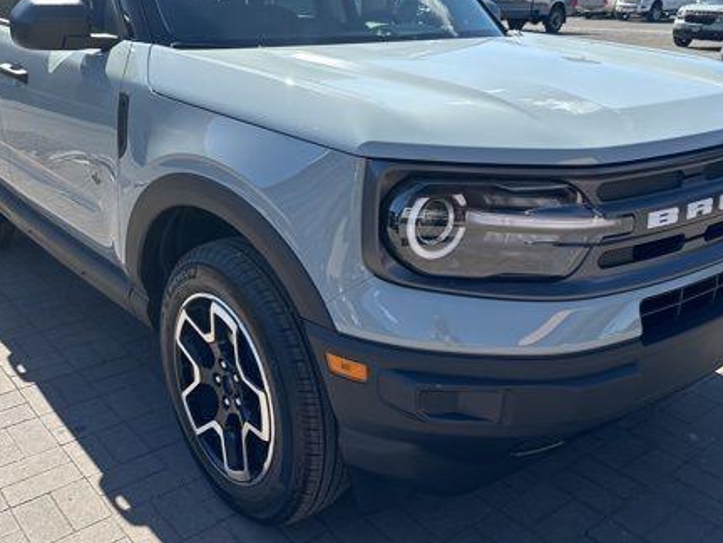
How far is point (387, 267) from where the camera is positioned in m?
1.85

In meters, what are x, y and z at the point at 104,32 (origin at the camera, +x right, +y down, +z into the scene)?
(-0.93, -0.86, 2.81)

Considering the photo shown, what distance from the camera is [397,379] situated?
1851mm

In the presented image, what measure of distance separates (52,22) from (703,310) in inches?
86.1

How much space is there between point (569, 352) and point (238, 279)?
3.02 ft

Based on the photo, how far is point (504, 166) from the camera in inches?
70.4

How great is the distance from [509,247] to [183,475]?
5.21 ft

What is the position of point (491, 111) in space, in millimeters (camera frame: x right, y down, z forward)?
(323, -399, 1944)

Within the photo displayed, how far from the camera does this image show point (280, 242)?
6.73 feet

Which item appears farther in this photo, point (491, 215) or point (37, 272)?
point (37, 272)

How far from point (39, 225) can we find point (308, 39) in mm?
1623

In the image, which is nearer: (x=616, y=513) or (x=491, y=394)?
(x=491, y=394)

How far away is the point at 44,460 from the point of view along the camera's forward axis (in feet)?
9.49

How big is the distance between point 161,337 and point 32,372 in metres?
1.10

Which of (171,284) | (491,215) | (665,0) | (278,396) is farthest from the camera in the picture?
(665,0)

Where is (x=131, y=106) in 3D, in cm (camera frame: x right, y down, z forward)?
(-77, -55, 260)

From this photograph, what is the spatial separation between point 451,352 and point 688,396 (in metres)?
1.95

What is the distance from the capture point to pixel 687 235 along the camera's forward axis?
2.08 m

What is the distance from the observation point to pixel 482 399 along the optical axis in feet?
6.01

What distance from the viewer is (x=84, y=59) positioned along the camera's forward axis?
285 centimetres

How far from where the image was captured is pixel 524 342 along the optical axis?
71.3 inches

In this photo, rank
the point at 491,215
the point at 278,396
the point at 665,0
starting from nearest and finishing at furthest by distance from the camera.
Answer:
1. the point at 491,215
2. the point at 278,396
3. the point at 665,0

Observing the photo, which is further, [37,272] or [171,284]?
[37,272]
